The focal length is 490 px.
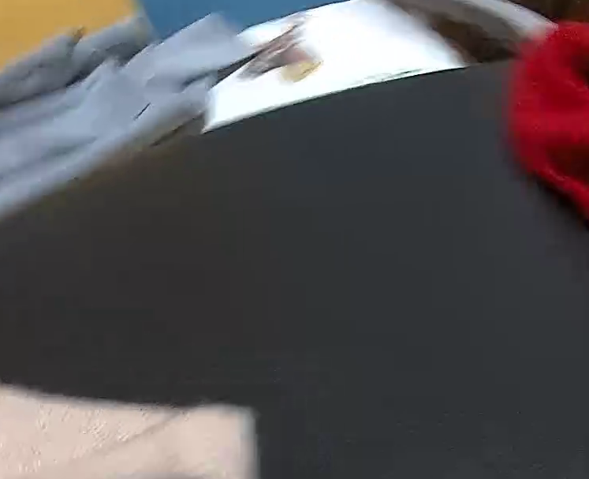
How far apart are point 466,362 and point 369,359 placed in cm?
3.2

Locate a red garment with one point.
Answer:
(586,132)

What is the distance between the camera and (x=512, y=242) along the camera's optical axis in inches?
7.18

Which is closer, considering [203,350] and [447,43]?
[203,350]

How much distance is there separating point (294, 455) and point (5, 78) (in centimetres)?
67.1

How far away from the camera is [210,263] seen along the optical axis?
197mm

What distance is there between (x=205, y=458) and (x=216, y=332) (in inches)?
2.07

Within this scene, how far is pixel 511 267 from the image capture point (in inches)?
6.79

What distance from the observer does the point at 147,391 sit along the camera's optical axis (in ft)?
0.498

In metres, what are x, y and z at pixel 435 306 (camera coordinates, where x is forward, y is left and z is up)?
(0.163, -0.049, -0.020)

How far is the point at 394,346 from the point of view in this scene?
0.502 ft

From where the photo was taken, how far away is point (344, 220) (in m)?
0.206

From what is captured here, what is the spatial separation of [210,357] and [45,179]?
1.429ft

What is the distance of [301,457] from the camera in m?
0.127

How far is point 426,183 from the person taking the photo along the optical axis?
219 millimetres

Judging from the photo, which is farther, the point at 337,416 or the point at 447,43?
the point at 447,43

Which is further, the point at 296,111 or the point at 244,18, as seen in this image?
the point at 244,18

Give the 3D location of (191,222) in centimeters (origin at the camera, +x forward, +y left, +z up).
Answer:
(22.3, 4.7, 0.8)
